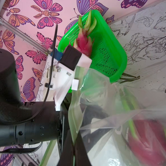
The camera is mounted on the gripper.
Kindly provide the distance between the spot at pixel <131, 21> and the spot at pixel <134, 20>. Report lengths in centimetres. Looks like 1.1 centimetres.
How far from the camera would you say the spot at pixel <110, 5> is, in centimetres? Looks like 44.6 centimetres.
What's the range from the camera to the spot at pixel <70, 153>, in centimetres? The spot at pixel <70, 153> sits about 6.6 centimetres away.
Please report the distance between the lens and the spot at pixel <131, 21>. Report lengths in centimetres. Maybe 42.8 centimetres.
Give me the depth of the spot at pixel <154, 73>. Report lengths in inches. The depth is 12.9 inches.
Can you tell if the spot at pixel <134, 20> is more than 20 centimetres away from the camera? yep
